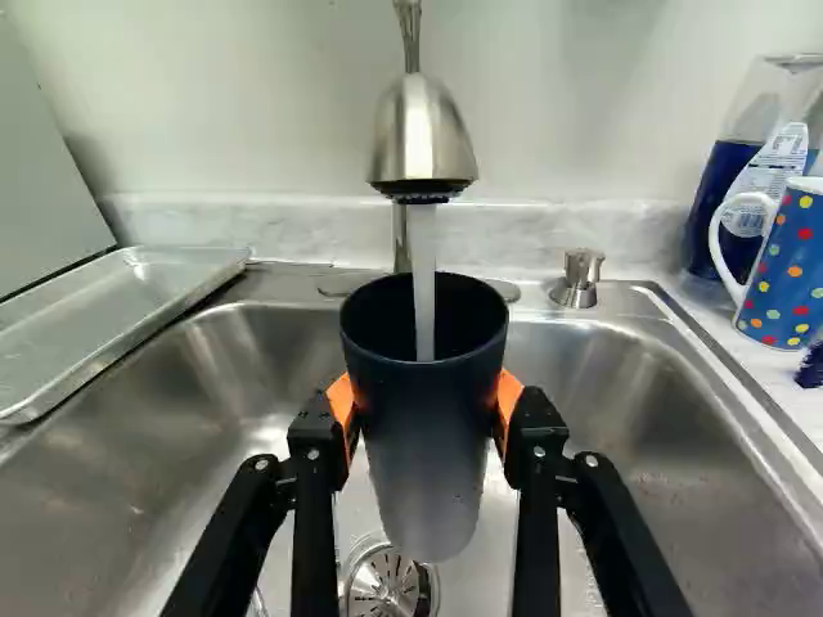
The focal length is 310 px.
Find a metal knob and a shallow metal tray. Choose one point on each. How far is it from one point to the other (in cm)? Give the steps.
Metal knob: at (579, 280), depth: about 34.9 cm
Shallow metal tray: at (122, 315), depth: about 35.9 cm
Offset in the image plane: about 53.8 cm
Depth offset = 35.9 - 34.9 = 1.0 cm
Distance = sqrt(offset in the image plane^2 + depth offset^2) = sqrt(53.8^2 + 1.0^2) = 53.8 cm
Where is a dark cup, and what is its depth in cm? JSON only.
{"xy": [426, 449], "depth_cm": 12.1}
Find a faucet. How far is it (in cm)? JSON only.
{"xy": [423, 135], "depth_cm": 11.9}
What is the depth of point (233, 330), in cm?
38.8
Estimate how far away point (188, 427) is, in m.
0.35
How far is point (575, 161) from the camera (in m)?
0.39
